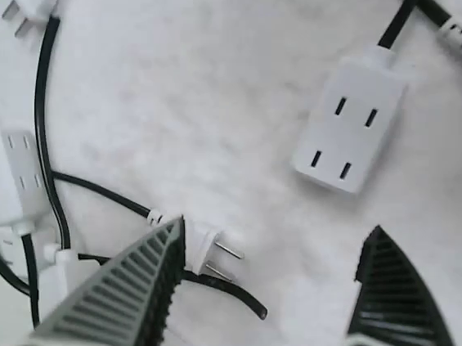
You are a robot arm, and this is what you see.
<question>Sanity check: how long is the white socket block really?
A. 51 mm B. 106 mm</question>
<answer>A. 51 mm</answer>
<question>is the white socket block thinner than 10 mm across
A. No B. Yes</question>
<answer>A. No</answer>
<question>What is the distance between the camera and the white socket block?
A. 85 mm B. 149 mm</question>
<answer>B. 149 mm</answer>
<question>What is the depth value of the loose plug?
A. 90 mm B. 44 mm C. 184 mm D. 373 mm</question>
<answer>C. 184 mm</answer>
